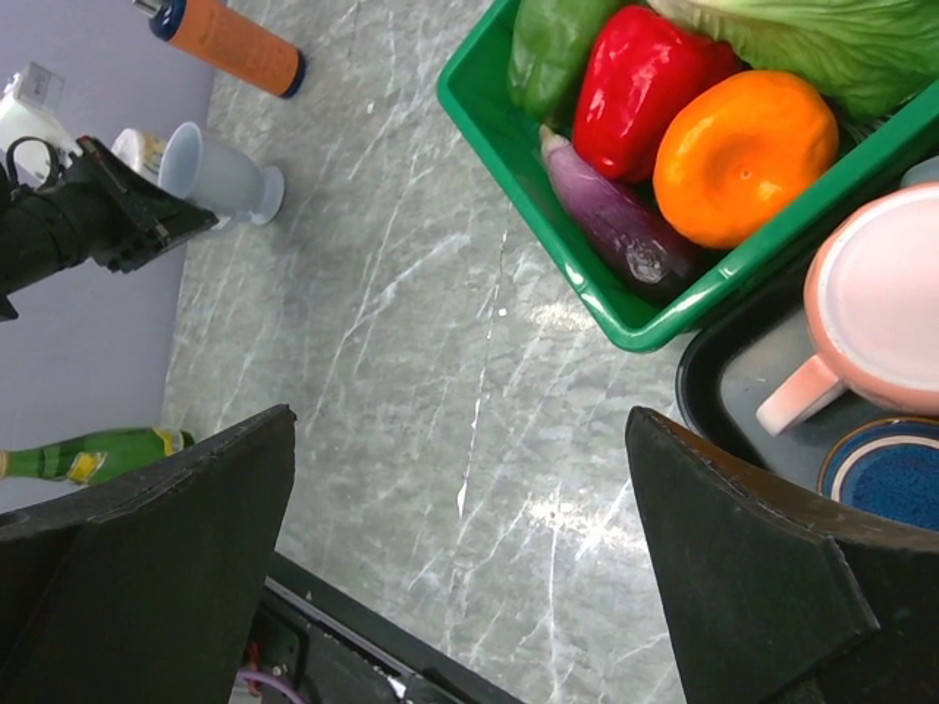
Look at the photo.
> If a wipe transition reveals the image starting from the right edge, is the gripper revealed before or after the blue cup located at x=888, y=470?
after
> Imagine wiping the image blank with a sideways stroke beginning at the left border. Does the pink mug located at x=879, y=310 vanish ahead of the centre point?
no
